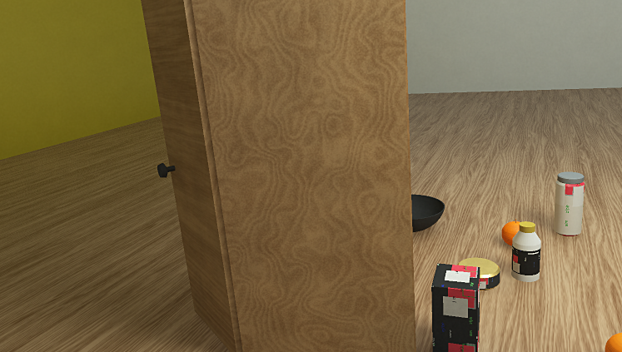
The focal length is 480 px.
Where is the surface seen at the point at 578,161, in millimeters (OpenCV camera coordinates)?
(970, -55, 1754)

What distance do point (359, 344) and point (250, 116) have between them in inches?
16.23

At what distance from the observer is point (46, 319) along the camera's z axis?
40.04 inches

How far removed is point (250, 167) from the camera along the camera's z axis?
2.370ft

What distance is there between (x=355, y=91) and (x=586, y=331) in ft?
1.921

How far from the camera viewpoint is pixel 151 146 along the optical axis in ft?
8.859

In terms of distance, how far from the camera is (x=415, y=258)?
114.0cm

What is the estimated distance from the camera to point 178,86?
759 mm

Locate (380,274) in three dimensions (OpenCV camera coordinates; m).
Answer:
(0.109, 0.153, 0.749)

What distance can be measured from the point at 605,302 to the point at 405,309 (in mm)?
428

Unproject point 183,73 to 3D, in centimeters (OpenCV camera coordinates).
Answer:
(-19.5, -15.7, 72.8)

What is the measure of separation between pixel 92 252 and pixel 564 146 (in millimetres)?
1777

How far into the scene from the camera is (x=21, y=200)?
6.164ft

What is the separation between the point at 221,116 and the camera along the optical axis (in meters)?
0.704

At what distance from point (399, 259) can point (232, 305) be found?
288mm

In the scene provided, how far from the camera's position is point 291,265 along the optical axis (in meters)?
0.763

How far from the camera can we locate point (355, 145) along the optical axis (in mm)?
693
